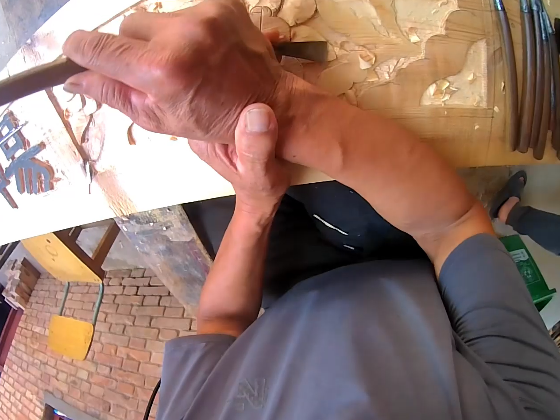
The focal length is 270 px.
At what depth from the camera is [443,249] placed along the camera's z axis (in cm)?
23.7

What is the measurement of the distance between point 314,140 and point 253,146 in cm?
4.8

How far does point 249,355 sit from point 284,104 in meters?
0.242

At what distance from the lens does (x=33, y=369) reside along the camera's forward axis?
103.8 centimetres

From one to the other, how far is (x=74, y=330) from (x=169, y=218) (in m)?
0.882

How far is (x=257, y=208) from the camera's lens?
0.820 ft

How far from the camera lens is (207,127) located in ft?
0.477

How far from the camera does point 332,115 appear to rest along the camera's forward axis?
18.3 cm

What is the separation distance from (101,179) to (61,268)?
3.177ft

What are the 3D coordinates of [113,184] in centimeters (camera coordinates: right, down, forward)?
(-22.2, -3.9, 31.5)

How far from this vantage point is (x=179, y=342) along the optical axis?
1.010 feet

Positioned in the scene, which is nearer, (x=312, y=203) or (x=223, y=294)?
(x=223, y=294)

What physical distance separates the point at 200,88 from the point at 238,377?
25.4 centimetres

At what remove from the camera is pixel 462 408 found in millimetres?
116

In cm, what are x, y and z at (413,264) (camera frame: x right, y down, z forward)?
(15.2, 5.8, 27.7)

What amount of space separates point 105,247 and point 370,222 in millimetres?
1020

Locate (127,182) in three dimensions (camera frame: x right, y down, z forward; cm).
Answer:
(-19.8, -4.0, 31.5)

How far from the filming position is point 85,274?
889 millimetres

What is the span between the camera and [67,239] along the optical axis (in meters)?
0.785
